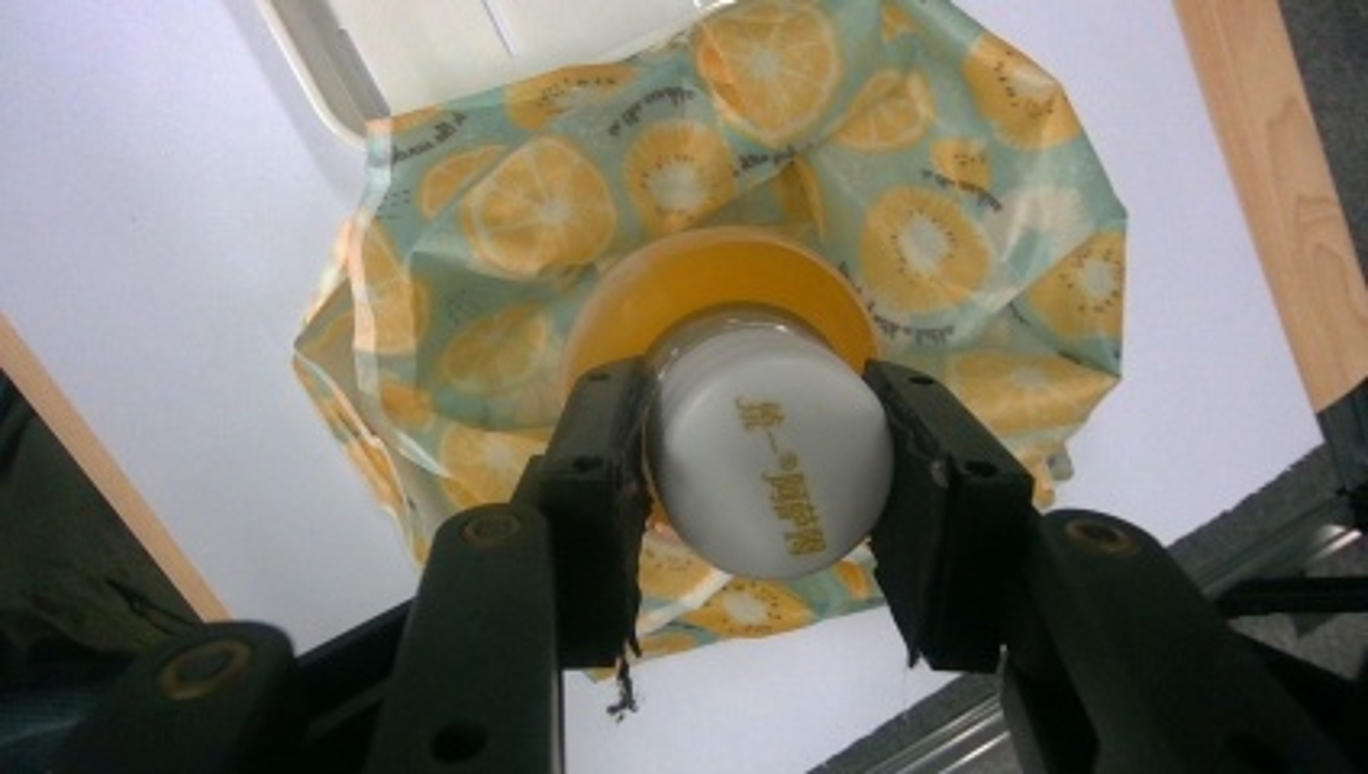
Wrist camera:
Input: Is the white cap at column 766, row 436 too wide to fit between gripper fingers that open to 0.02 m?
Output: Yes.
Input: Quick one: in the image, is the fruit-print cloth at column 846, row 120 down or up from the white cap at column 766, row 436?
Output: Up.
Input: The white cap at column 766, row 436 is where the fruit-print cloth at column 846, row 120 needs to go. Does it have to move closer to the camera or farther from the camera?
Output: Closer.
